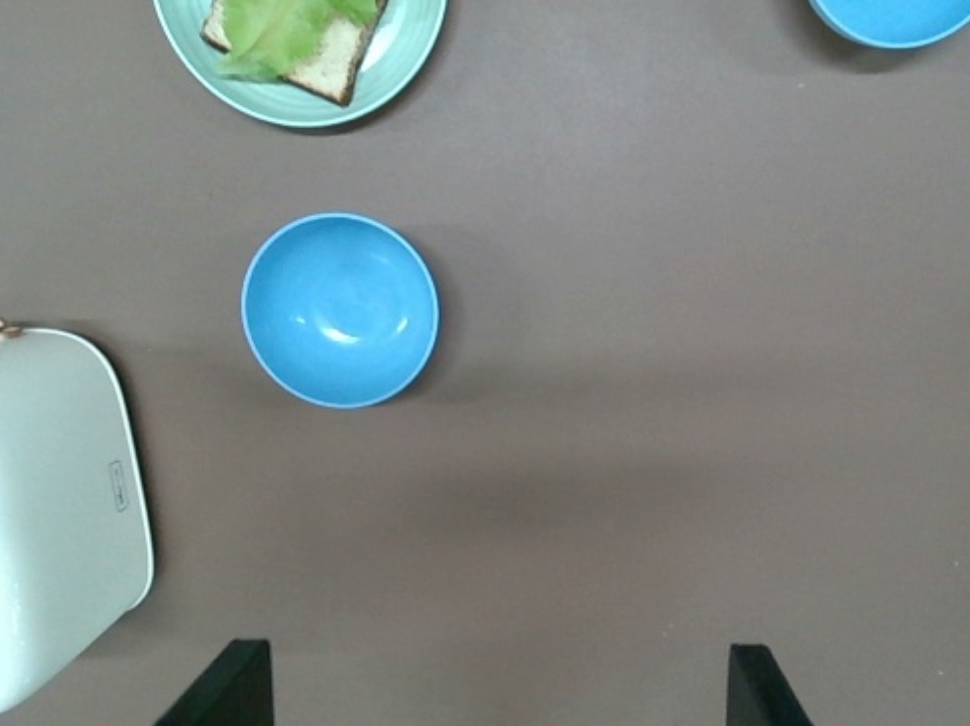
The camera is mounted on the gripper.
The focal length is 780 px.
Q1. If this photo were cropped to just its right half, would most of the toaster survive the crop?
A1. No

Q2. Would a rightward sideways sweep of the gripper, in the camera's view, be the direction that could clip the toaster?
A2. No

